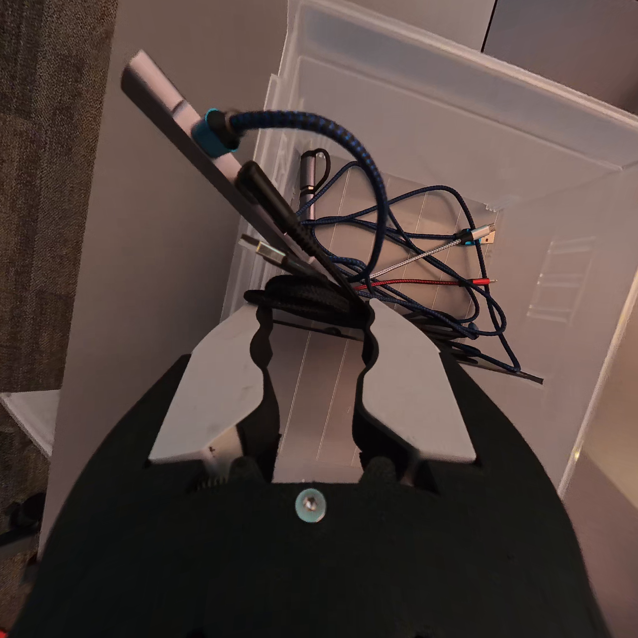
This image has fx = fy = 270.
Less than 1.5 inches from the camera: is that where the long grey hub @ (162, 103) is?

No

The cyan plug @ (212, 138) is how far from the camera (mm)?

Approximately 75 millimeters

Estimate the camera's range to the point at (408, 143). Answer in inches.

Approximately 7.3 inches

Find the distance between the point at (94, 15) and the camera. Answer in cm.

Approximately 78.6 centimeters

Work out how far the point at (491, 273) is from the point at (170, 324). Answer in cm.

Approximately 28.2 centimeters

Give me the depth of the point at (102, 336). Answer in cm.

Approximately 21.7 centimeters

